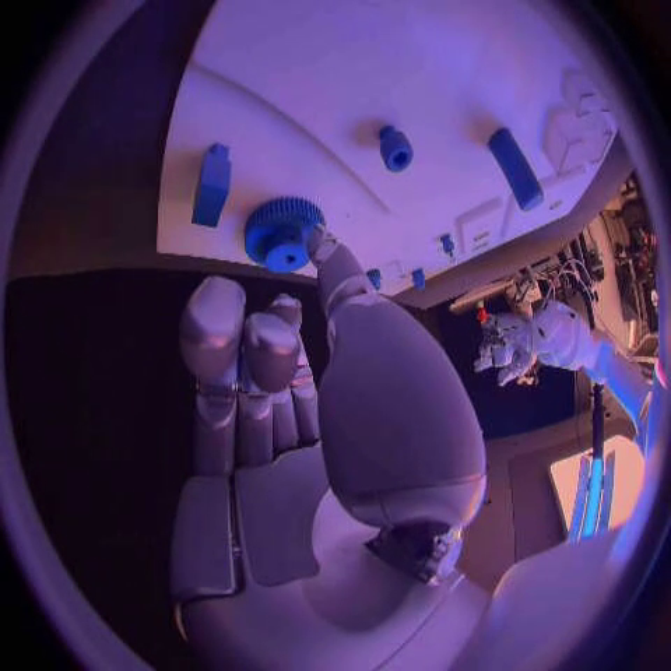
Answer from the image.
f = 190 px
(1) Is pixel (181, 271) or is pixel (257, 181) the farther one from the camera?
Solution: pixel (181, 271)
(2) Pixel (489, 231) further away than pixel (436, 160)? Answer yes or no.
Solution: yes
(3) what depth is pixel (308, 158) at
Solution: 8.1 centimeters
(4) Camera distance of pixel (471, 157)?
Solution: 7.6 centimeters
